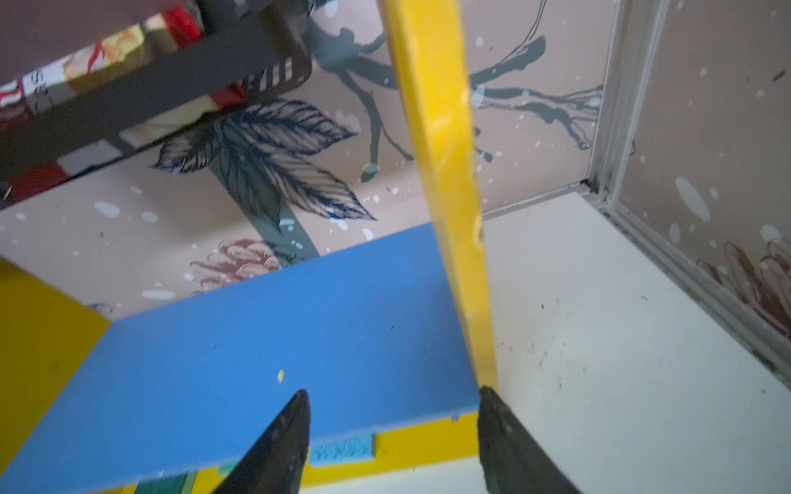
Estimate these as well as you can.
whats the distance to the light blue sponge from the gripper fingers 0.27 metres
